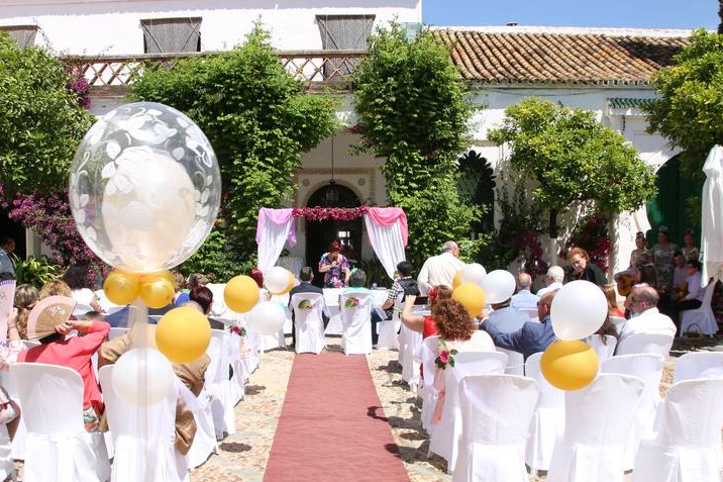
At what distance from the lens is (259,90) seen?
1505cm

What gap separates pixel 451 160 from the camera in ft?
51.9

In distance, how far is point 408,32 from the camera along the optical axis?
1695cm

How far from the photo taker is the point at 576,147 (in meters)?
14.9

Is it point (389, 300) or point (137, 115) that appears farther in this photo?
point (389, 300)

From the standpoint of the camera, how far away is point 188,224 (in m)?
3.46

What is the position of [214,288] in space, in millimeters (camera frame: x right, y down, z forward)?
(-2253, 727, 10620)

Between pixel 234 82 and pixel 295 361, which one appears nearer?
pixel 295 361

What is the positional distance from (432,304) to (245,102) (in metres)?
10.6

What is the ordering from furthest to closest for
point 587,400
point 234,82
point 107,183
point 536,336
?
point 234,82 > point 536,336 > point 587,400 > point 107,183

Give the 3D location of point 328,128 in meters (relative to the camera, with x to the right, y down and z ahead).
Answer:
(-0.73, -2.48, 15.57)

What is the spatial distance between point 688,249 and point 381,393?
262 inches

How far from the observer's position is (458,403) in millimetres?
4971

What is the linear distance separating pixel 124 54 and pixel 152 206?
1649 centimetres

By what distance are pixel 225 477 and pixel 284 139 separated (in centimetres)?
1080

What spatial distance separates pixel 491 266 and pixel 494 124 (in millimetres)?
3302

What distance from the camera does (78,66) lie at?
16.5 metres

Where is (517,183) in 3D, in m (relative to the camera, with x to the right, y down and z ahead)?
(3.60, -1.33, 16.45)

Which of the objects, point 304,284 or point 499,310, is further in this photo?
point 304,284

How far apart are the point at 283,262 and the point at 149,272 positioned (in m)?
12.5

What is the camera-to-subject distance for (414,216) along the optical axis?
1520 centimetres

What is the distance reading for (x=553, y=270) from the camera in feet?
24.0

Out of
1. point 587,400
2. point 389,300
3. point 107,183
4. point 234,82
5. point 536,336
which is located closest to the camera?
point 107,183
